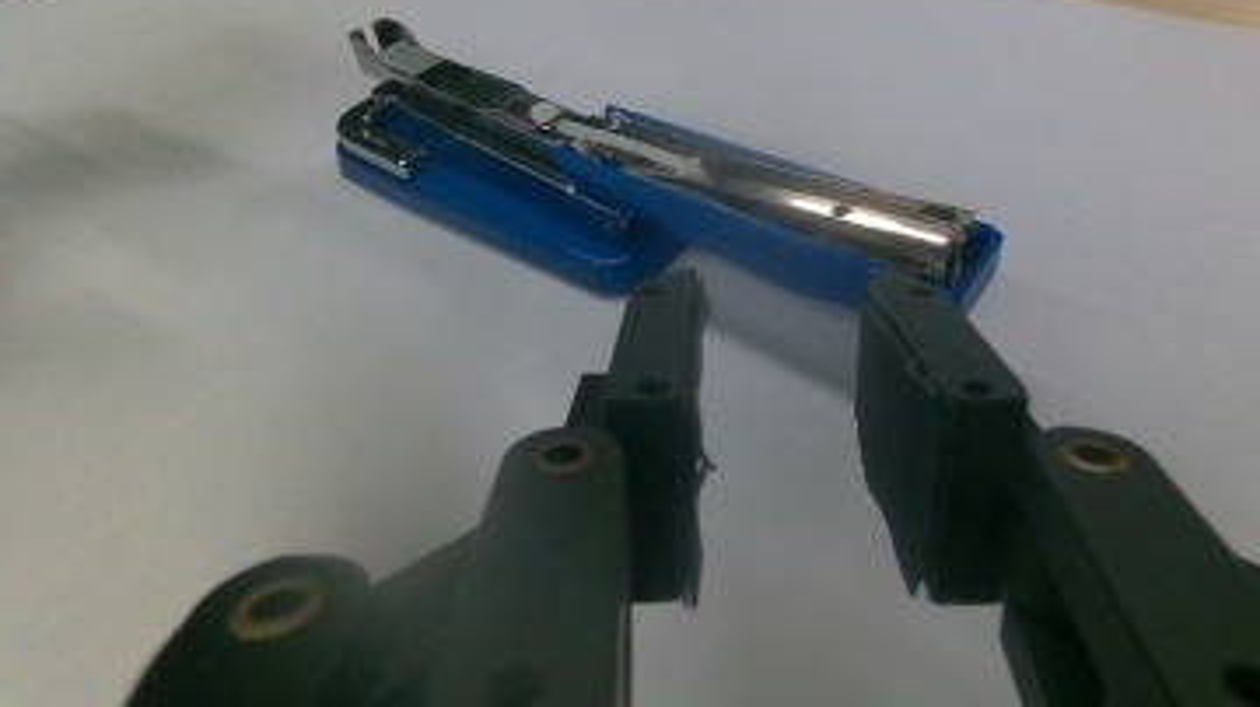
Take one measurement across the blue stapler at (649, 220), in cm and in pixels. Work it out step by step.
Real size ≈ 4.4 cm
Opposite edges: (627, 287), (680, 128)
Apparent size = √((680 − 627)² + (287 − 128)²) = 168 px
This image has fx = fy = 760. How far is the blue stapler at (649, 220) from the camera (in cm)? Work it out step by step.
Distance from the camera = focal length × real size / apparent size = 760 × 4.4 / 168 = 19.9 cm
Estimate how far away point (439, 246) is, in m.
0.224
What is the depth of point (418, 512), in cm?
16.0
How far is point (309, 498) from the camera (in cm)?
16.5
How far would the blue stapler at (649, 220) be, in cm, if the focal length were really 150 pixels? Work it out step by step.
Distance from the camera = focal length × real size / apparent size = 150 × 4.4 / 168 = 3.9 cm
